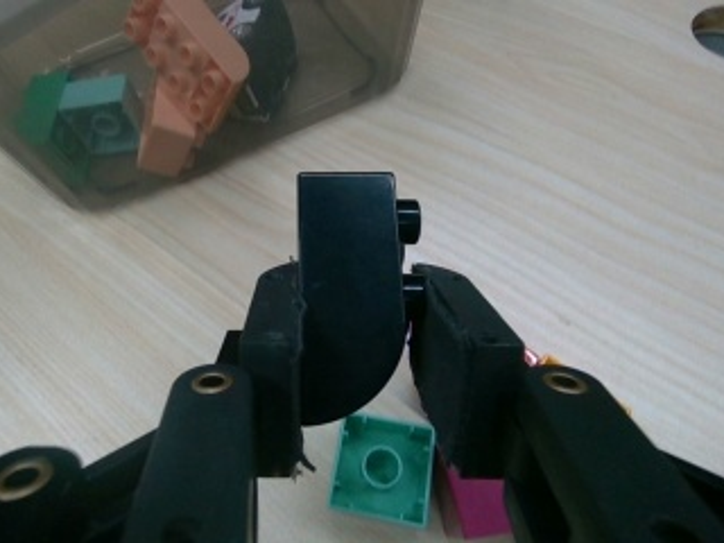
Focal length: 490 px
distance camera the green brick at (x=91, y=111)
(in millimeters) No need to be exact. Answer: 180
In the actual world, the black rounded block at (x=349, y=281) is how far from the bin at (x=335, y=69) (millimeters)? No need to be exact. Answer: 170
Tell me how far into the scene the orange brick at (x=182, y=78) sits, measured from the camera. (in millimeters) No need to be exact. Answer: 188
How far is the point at (x=487, y=141) from where the picture was taken (millimeters)? No need to be exact. Answer: 256
Figure out the depth difference between the point at (x=197, y=87) and the closer black rounded block at (x=349, y=281)
(in millimeters) No need to be exact. Answer: 103
